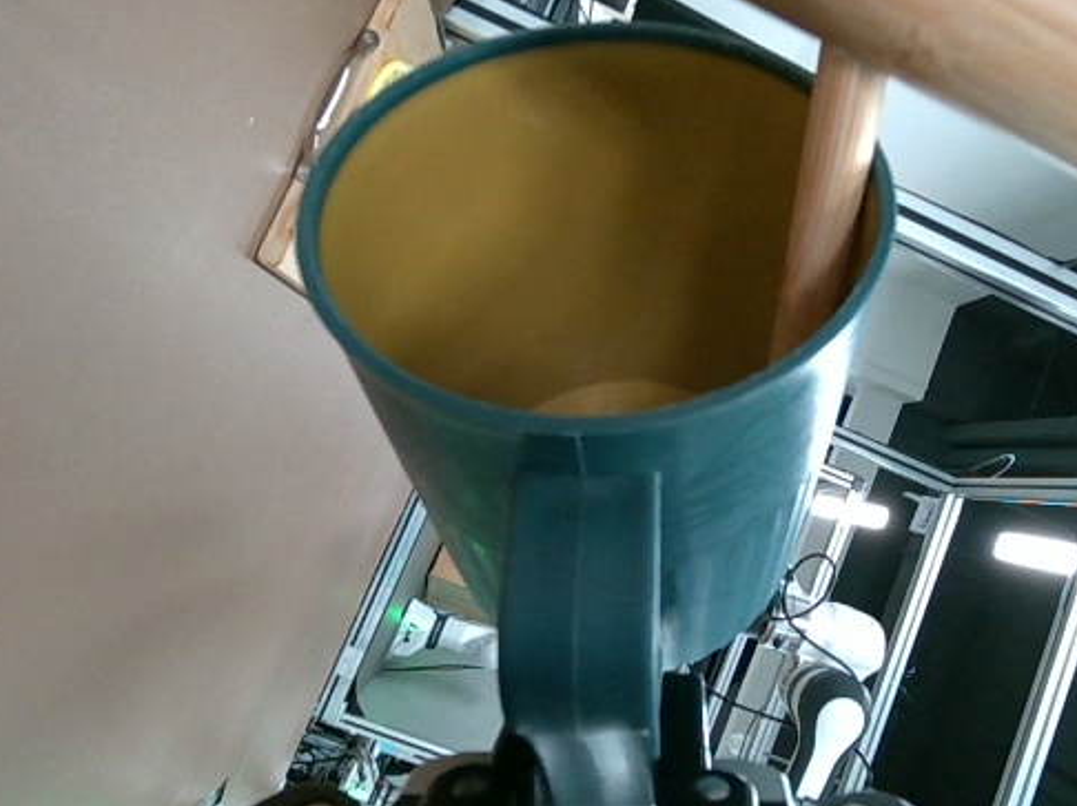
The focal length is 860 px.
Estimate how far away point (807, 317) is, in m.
0.13
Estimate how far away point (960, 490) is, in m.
1.90
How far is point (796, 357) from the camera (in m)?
0.10
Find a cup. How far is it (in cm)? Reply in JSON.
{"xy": [541, 229], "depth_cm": 15.6}
